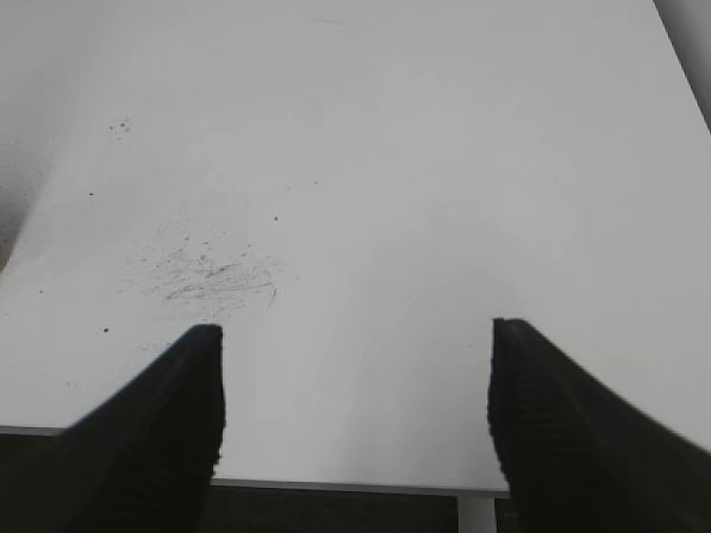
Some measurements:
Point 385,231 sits 0.424 m from the camera.
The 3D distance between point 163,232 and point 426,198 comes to 0.196 m.
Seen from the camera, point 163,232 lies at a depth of 0.429 m.
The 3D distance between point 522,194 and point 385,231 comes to 0.109 m.
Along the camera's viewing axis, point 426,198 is 0.440 m out.
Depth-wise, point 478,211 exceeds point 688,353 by 0.066 m.
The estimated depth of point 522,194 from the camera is 0.439 m.
